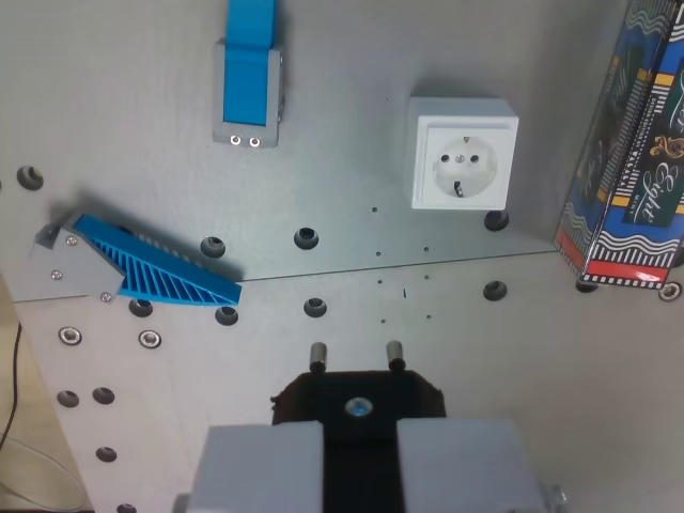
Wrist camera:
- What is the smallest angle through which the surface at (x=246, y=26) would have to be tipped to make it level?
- 10 deg
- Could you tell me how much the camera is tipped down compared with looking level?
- 63 deg
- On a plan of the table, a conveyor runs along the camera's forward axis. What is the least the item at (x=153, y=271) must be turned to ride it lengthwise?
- 59 deg
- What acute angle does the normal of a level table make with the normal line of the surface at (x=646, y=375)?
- 0 deg
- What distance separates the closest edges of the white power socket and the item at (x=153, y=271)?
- 14.5 cm
